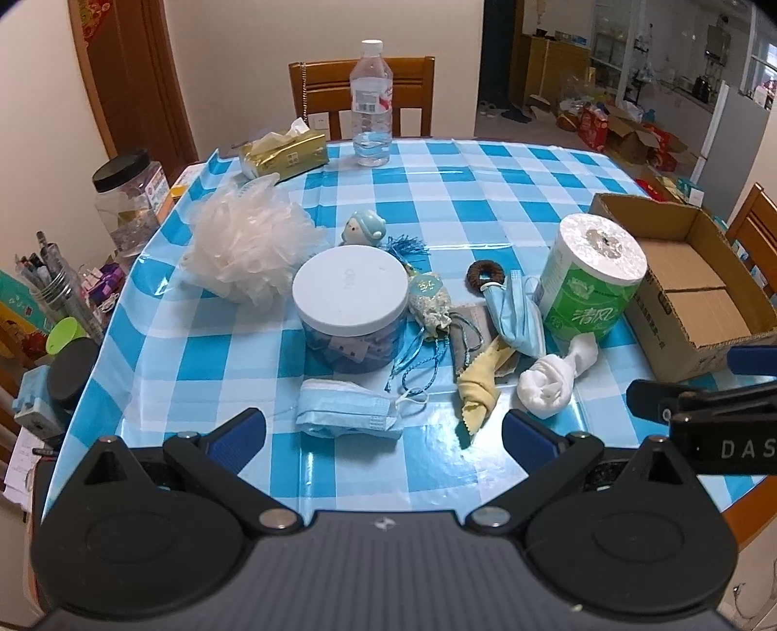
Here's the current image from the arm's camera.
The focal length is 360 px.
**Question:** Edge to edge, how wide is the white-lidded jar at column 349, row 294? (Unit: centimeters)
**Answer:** 8.8cm

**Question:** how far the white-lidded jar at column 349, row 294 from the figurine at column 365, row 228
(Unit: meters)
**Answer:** 0.141m

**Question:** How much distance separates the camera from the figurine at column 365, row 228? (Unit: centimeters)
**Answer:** 40.5cm

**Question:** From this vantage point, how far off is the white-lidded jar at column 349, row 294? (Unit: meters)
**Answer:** 0.293m

